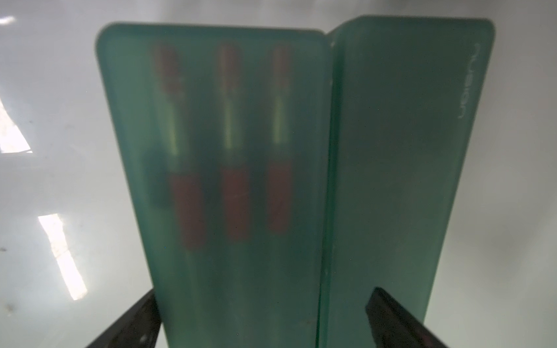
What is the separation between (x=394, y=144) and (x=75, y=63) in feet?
0.387

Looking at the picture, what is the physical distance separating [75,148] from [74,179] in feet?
0.040

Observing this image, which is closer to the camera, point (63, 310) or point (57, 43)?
point (57, 43)

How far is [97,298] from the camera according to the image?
102mm

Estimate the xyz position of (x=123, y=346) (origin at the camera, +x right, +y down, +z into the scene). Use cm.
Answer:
(-5.1, 5.3, 7.0)

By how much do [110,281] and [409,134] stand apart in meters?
0.145

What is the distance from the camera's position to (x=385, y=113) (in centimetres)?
8.1

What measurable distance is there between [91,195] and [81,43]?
5.3cm

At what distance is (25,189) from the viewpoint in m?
0.079

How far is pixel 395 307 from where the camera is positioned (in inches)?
3.12

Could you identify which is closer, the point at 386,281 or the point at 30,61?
the point at 30,61

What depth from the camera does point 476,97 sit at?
0.296ft

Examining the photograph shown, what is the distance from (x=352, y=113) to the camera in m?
0.077

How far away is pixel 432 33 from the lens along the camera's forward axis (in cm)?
7.8

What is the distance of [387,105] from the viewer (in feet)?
0.262

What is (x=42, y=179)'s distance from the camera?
80 millimetres

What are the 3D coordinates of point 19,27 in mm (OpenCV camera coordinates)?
(-83, -44, 66)

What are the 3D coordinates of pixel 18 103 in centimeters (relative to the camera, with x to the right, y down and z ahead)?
(-9.0, -2.3, 7.2)

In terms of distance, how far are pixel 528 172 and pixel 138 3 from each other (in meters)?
0.241

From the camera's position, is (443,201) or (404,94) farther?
(443,201)

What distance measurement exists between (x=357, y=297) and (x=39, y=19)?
0.518ft
